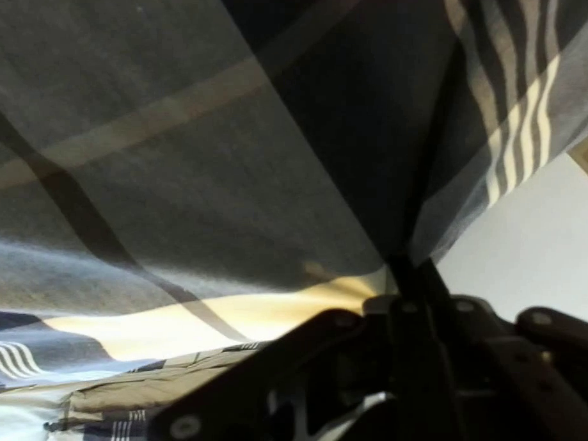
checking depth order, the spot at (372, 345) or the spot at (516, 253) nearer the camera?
spot at (372, 345)
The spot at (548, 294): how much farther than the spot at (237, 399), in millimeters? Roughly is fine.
1012
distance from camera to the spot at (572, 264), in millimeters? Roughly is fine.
1072
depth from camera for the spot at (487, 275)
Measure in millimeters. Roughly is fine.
1197
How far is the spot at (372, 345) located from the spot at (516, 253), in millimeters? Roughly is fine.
1166
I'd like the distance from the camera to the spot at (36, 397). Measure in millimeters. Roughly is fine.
1046
